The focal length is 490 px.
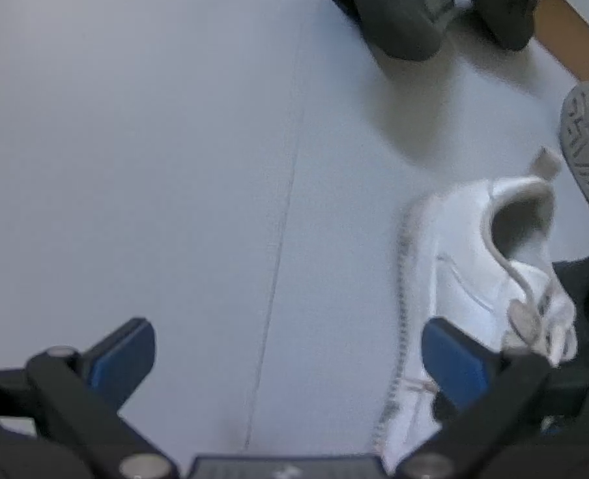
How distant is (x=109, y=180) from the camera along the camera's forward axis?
265mm

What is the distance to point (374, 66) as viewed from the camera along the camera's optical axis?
42.0cm

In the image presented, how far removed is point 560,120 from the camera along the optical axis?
572mm

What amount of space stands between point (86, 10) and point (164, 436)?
27.7 centimetres

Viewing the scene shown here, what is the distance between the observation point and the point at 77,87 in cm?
26.9

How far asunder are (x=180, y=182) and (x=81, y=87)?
0.09m

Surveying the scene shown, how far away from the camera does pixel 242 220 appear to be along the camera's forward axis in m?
0.30

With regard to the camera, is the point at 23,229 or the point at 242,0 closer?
the point at 23,229

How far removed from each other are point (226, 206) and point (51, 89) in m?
0.13

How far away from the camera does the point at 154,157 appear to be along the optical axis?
28.3 centimetres

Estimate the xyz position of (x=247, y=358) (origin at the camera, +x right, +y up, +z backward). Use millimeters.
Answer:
(-27, -69, -276)

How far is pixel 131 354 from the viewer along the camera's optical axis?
0.12 m

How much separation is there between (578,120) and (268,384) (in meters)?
0.54

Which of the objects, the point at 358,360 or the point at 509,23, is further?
the point at 509,23

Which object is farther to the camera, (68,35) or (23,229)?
(68,35)

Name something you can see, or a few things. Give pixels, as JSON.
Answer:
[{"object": "white sneaker", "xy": [481, 274]}]

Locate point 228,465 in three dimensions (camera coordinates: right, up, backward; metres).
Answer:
(-0.009, -0.032, -0.063)

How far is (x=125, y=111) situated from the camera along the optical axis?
0.28 m
